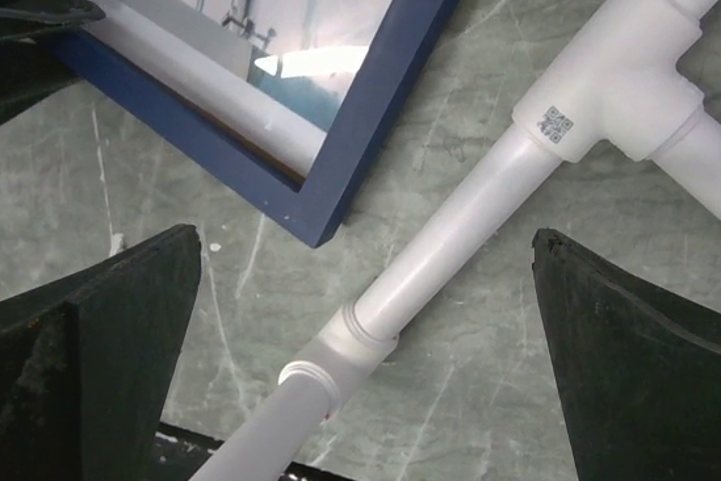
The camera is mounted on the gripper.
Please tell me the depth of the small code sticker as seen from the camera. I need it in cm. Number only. 21.2
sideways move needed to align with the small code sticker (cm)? 6.8 right
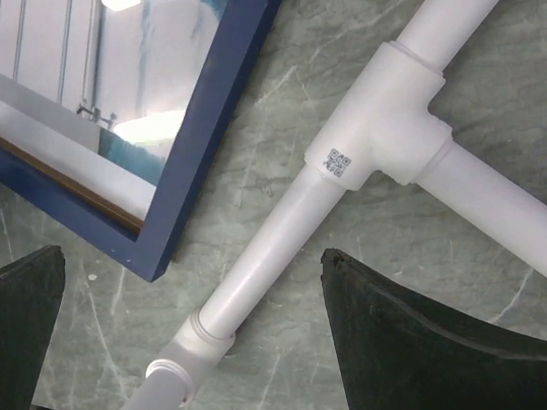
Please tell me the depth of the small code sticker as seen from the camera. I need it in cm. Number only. 21.2
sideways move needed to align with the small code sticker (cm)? 6.7 right
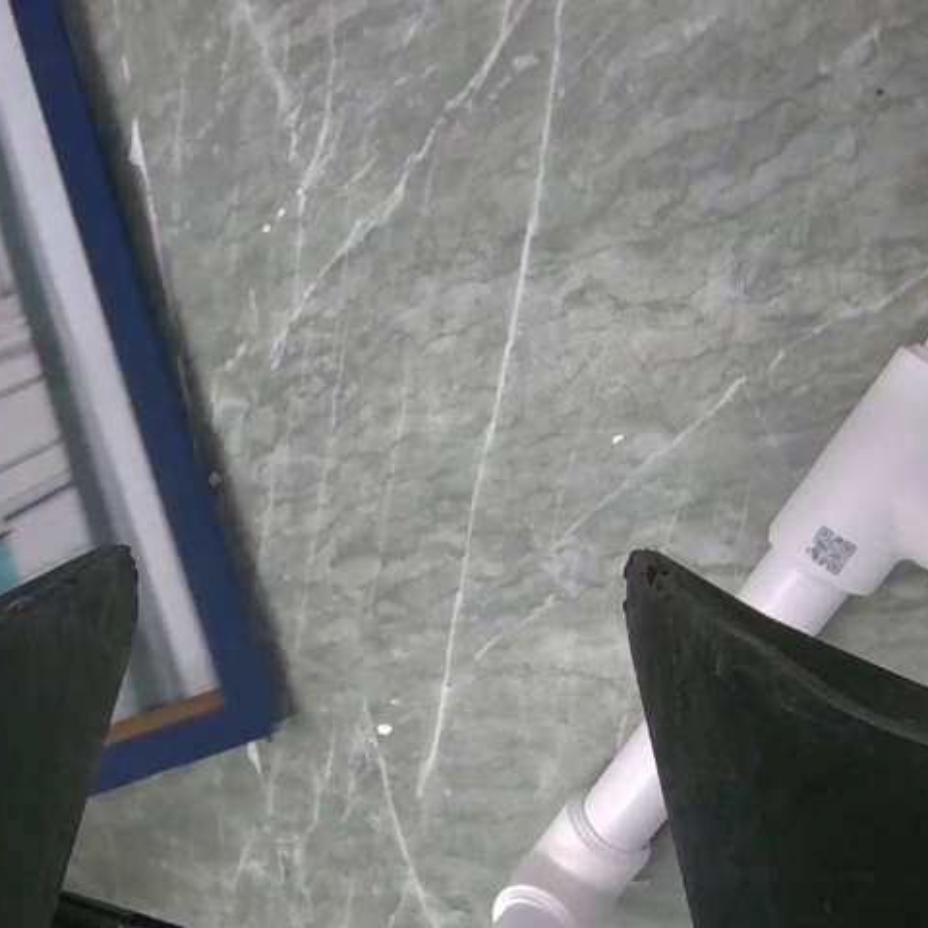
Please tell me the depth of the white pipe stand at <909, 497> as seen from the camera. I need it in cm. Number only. 22.3
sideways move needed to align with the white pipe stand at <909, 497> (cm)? 14.0 right
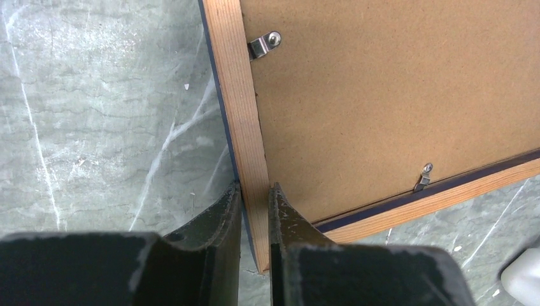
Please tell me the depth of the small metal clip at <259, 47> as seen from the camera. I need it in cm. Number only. 12.8
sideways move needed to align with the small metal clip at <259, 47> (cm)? 0.1 right
